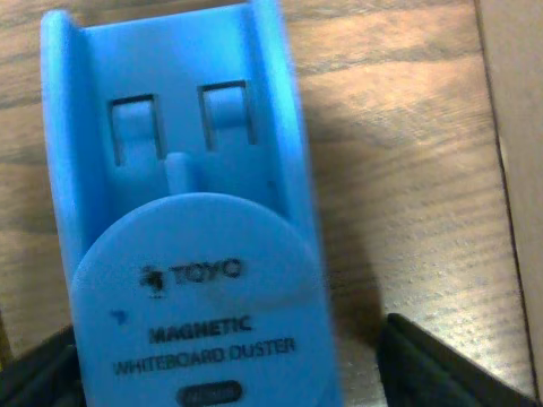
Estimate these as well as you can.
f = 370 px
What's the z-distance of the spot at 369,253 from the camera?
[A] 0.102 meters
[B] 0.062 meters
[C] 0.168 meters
[A] 0.102 meters
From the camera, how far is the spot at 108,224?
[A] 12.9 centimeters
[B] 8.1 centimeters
[B] 8.1 centimeters
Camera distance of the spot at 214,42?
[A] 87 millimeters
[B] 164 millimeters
[A] 87 millimeters
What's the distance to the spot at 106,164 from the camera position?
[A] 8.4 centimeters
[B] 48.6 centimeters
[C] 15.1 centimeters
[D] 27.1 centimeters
[A] 8.4 centimeters
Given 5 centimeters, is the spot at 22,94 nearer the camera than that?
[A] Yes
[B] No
[B] No
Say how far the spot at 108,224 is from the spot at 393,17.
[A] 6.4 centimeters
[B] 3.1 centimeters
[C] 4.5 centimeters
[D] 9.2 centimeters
[D] 9.2 centimeters
